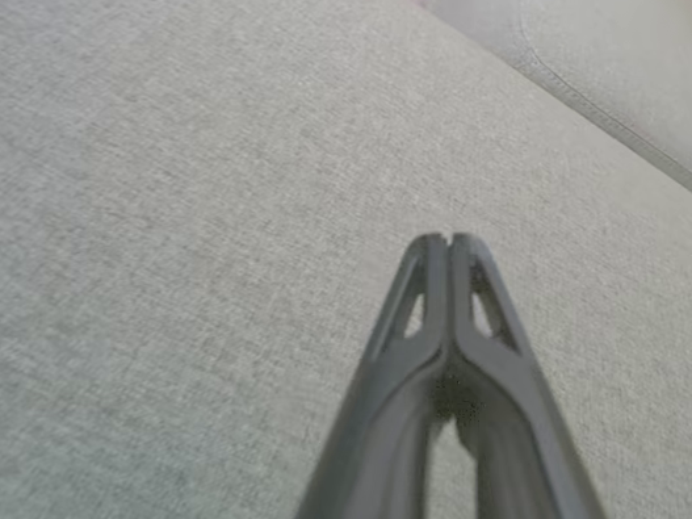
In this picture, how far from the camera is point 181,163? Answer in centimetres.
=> 20.1
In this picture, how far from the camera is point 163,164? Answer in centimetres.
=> 19.7
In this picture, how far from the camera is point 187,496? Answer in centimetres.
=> 14.9
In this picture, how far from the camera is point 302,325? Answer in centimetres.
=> 18.4
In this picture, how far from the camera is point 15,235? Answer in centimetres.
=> 16.5
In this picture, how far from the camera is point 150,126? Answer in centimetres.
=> 20.4
